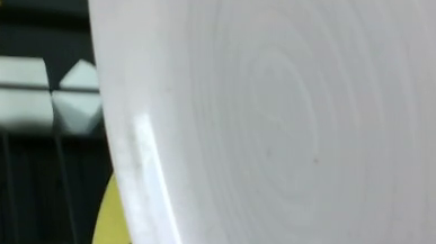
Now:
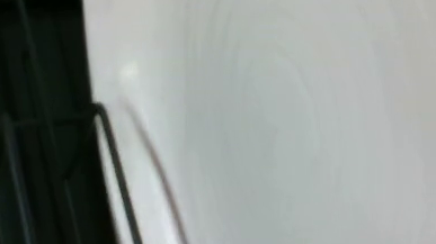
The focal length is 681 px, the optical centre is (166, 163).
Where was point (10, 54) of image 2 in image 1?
out of view
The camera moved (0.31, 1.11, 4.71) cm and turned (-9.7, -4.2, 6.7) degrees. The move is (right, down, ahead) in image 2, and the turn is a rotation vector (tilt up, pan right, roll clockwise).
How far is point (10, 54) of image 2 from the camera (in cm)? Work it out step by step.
Same point in image 1: out of view, so can't triangulate
Depth ≈ 30.9 cm
